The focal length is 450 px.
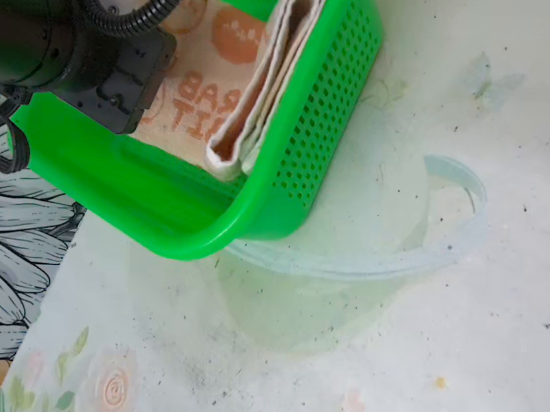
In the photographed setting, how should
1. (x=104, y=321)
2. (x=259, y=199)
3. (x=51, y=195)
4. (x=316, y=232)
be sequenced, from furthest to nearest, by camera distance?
(x=51, y=195) > (x=104, y=321) > (x=316, y=232) > (x=259, y=199)

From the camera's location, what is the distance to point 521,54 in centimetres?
28.3

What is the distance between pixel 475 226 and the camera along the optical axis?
26.8 cm

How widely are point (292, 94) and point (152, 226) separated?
125 millimetres

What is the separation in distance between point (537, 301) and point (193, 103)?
0.28m

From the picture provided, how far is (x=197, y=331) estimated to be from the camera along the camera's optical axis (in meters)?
0.39

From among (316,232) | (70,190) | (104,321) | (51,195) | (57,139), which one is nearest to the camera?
(316,232)

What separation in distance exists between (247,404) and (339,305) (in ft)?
0.33

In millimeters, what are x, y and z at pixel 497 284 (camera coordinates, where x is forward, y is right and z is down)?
(249, 134, 44)

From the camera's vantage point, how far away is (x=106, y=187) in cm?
39.2

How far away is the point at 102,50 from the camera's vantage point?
0.28 m

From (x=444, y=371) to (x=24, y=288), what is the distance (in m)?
0.53

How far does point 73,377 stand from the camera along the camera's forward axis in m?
0.48

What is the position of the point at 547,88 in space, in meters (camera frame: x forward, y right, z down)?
(0.265, 0.175, -0.071)

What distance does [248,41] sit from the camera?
37.2 centimetres

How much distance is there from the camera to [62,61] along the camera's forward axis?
0.26 m

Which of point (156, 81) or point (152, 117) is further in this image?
point (152, 117)

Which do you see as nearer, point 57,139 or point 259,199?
point 259,199

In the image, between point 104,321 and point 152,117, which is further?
point 104,321

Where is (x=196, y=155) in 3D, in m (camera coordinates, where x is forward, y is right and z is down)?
(0.368, -0.058, -0.036)

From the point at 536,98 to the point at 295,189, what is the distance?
0.557 ft

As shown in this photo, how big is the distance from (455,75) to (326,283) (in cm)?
17.0

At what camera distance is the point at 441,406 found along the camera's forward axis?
0.25m
